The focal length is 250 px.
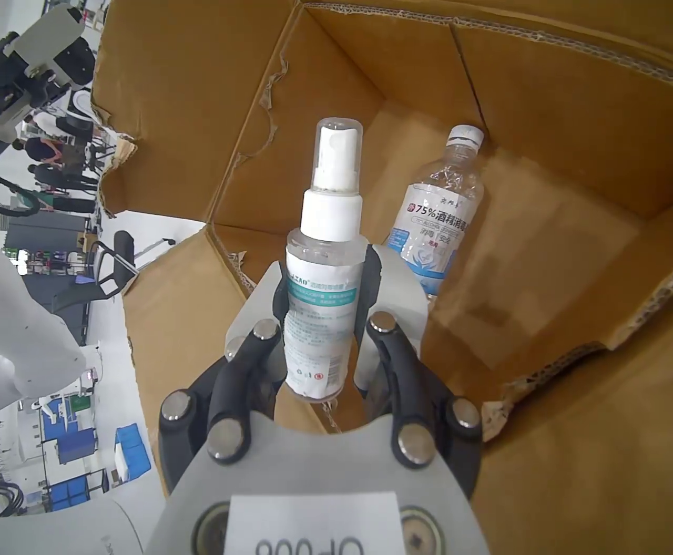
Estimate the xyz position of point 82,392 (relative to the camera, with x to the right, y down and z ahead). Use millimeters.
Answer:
(-3992, 2086, 3875)

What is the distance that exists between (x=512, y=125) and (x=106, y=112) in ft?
0.999

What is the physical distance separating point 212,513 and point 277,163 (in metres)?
0.291

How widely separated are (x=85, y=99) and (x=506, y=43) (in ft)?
7.494

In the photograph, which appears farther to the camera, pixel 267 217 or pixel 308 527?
pixel 267 217

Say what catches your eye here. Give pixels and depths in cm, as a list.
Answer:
- spray bottle [322, 315]: 11.6 cm

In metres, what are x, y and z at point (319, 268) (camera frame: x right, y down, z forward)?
(-0.003, 0.001, 0.107)

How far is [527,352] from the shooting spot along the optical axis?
19.9cm

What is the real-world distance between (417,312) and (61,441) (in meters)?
5.934

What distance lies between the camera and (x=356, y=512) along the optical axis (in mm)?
44

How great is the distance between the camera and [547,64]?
0.102 meters

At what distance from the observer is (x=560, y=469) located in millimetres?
80

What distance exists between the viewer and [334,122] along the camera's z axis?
99mm

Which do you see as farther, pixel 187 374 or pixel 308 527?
pixel 187 374

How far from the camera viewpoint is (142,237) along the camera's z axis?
2708 millimetres

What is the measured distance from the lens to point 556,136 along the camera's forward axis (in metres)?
0.150

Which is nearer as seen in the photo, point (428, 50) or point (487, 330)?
point (428, 50)

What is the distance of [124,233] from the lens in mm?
1717
